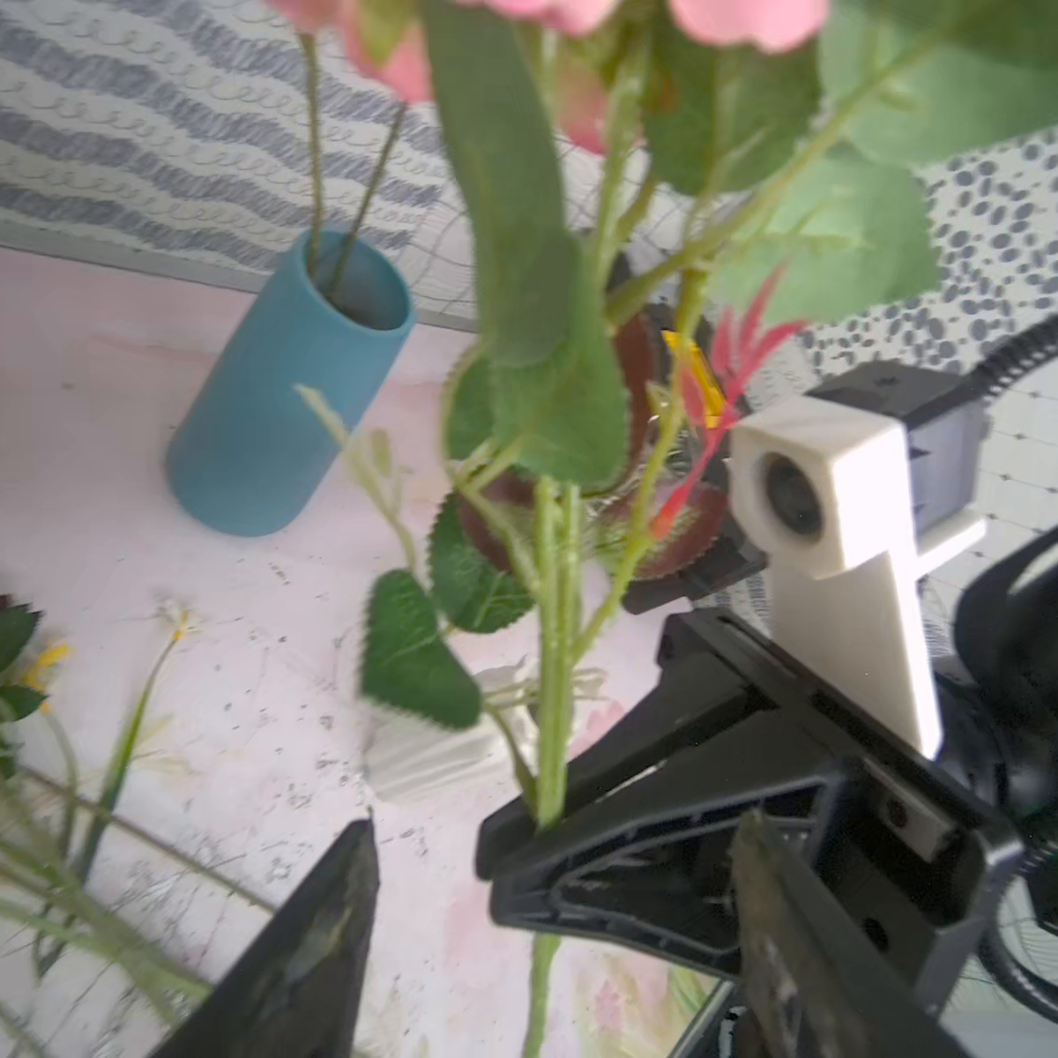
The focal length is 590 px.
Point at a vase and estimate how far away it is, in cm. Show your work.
Position in the image: (254, 453)
Edge pixels: (204, 523), (376, 250)
Apparent size = √((376 - 204)² + (523 - 250)²) = 323 px
Actual size ≈ 21.2 cm
Depth = focal length · actual size / apparent size = 590 · 21.2 / 323 = 38.7 cm
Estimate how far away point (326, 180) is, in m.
0.517
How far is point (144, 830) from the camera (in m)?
0.336
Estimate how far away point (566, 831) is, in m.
0.133
